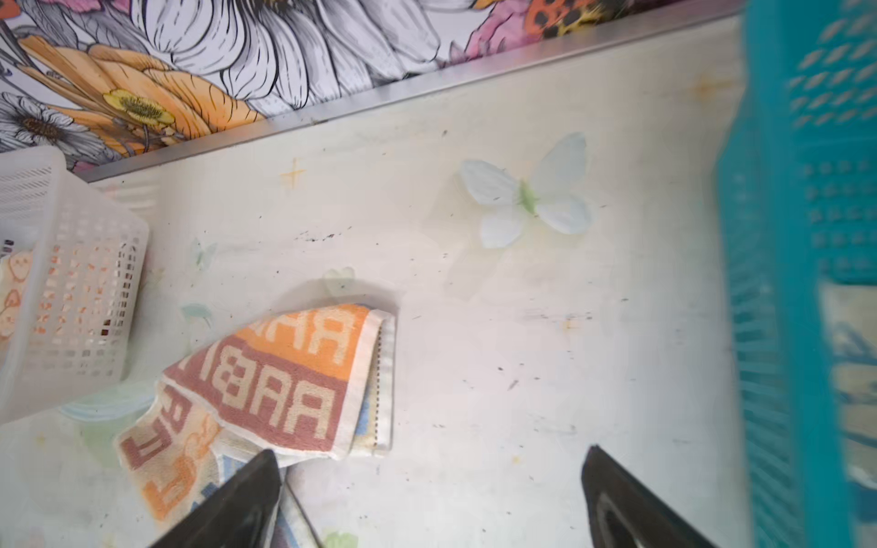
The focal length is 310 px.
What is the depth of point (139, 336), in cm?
37.3
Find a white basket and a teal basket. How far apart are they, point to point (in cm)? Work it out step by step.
White basket: at (71, 308), depth ~ 30.5 cm
Teal basket: at (782, 284), depth ~ 11.8 cm
Offset in the image plane ~ 49.1 cm
Depth offset = 30.5 - 11.8 = 18.7 cm
Straight-line distance = sqrt(offset in the image plane**2 + depth offset**2) = sqrt(49.1**2 + 18.7**2) = 52.5 cm
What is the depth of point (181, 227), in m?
0.381
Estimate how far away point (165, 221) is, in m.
0.392
